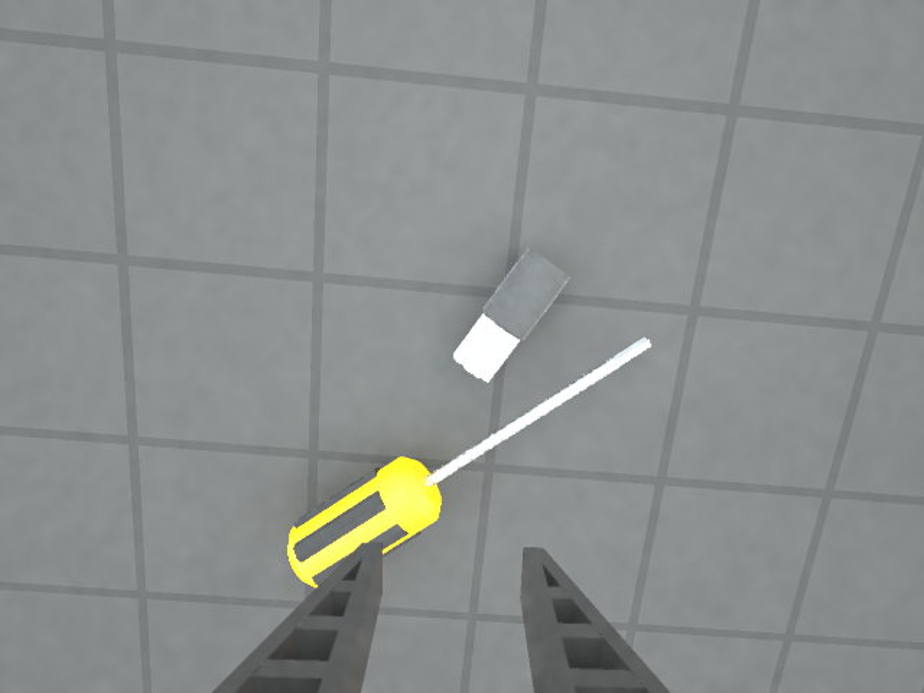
Prompt: need the TCP aimed at the spot at (885, 625), camera frame up or down?
Response: Down.

Prompt: Please report the up or down distance, in the wrist camera image, between the gripper's pointing line and the plug. A rough figure will do.
Response: 5 centimeters up.

Prompt: What's the straight-line gap from fingertip to the screwdriver? A rough figure will do.
Response: 3 centimeters.

Prompt: What is the two-direction offset between the gripper axis and the spot at (84, 59)? A rough figure will do.
Response: 10 centimeters left, 11 centimeters up.

Prompt: What is the lateral distance, with direction, from the gripper tips to the spot at (855, 667)? A rough figure will do.
Response: 14 centimeters right.

Prompt: How much further along its pointing direction must the tool tip go to reach the level of the spot at (885, 625)? A rough figure will do.
Response: 5 centimeters.

Prompt: The plug on the left side of the tool? Return a boolean.
Response: False

Prompt: would 5.6 centimeters of forward travel leave the gripper short of the plug
Return a boolean.
Response: False

